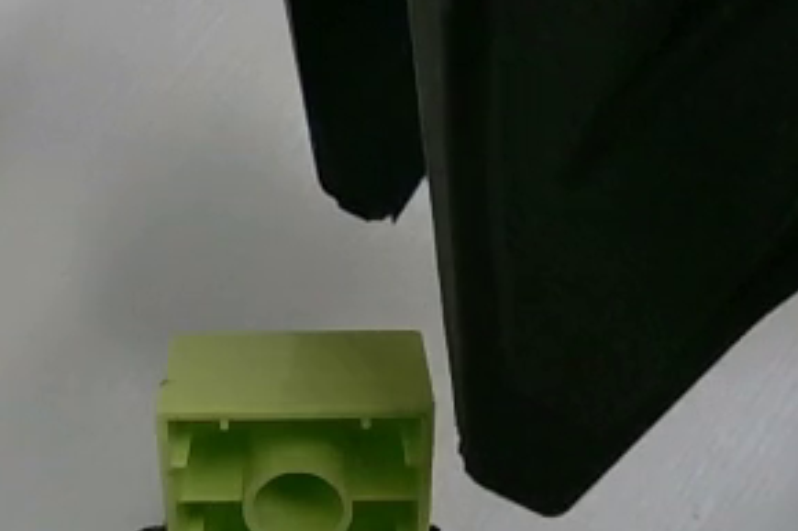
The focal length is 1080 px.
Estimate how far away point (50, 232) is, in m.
0.354
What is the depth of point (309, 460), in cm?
12.5
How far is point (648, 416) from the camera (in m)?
0.101
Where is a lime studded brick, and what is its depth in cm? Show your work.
Pixel: (298, 436)
Edges: (166, 518), (427, 518)
Size in the image = 427 - 166 = 261 px
Real size ≈ 3.1 cm
Distance = focal length * real size / size in the image = 1080 * 3.1 / 261 = 12.8 cm
